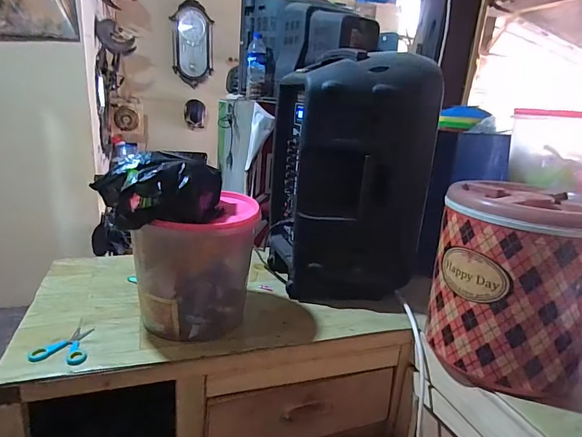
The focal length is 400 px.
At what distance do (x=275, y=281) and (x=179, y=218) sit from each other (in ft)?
1.429

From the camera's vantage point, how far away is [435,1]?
54.39 inches

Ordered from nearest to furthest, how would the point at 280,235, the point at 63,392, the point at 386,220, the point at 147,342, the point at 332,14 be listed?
the point at 63,392 → the point at 147,342 → the point at 386,220 → the point at 280,235 → the point at 332,14

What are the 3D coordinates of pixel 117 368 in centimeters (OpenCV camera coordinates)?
(-29.3, 25.3, 66.9)

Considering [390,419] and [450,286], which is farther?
[390,419]

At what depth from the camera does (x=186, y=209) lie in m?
0.691

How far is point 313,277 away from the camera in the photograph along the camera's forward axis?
97.7cm

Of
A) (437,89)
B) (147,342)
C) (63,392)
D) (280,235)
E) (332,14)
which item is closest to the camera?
(63,392)

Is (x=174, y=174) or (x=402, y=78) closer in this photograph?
(x=174, y=174)

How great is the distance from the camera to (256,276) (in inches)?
42.39

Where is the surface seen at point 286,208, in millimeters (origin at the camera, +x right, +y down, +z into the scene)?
(-13, -27, 1056)

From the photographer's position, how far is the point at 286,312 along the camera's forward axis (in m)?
0.897

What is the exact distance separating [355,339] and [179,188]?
0.468 m

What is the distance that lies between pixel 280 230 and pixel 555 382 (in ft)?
2.194

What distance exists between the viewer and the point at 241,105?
155.1 cm

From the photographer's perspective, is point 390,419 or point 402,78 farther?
point 390,419

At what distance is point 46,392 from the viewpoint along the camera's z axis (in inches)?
25.42

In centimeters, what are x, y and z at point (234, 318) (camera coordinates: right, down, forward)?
(-11.5, 20.3, 81.0)

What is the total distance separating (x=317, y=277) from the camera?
978 millimetres

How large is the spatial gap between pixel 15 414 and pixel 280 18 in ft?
4.659

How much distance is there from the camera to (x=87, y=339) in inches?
28.84

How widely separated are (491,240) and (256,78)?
111.7cm

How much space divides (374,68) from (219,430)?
782 mm
